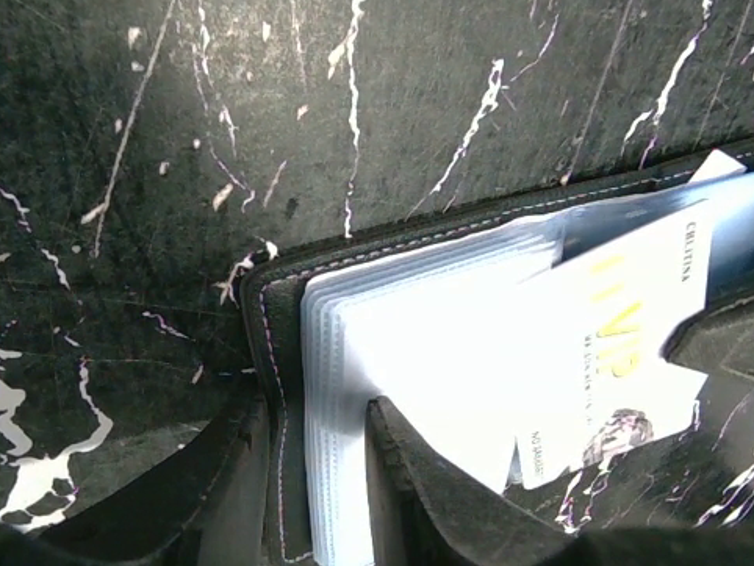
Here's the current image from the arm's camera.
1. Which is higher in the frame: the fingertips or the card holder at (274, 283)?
The card holder at (274, 283).
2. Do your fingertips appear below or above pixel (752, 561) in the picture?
Above.
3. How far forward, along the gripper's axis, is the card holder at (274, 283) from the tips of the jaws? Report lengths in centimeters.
0.8
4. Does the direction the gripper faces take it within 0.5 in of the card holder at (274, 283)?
Nope.
